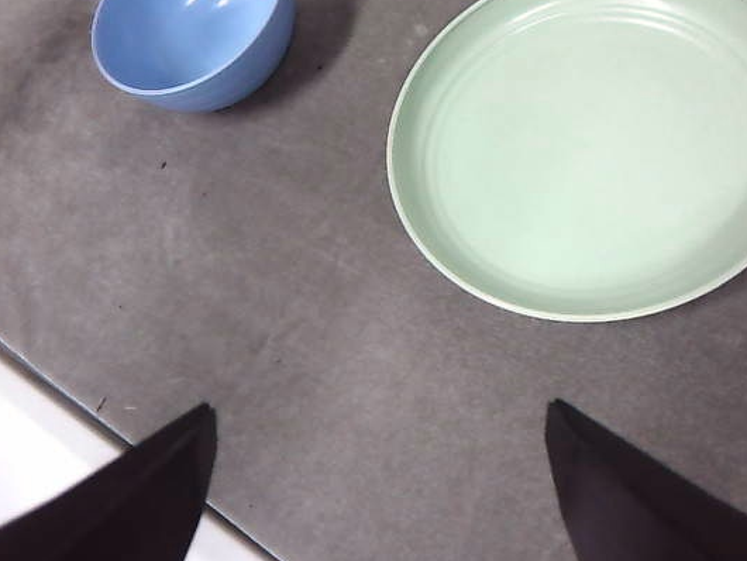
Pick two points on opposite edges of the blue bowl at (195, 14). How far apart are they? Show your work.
Real size ≈ 13.2 cm
Edges: (93, 22), (292, 22)
Apparent size = 292 - 93 = 199 px
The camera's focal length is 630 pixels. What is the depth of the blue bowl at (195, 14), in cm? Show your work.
Depth = focal length × real size / apparent size = 630 × 13.2 / 199 = 41.8 cm
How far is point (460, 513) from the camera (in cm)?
29.3
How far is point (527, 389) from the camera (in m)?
0.30
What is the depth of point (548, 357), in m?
0.30
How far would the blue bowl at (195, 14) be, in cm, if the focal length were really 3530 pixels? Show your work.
Depth = focal length × real size / apparent size = 3530 × 13.2 / 199 = 234.2 cm
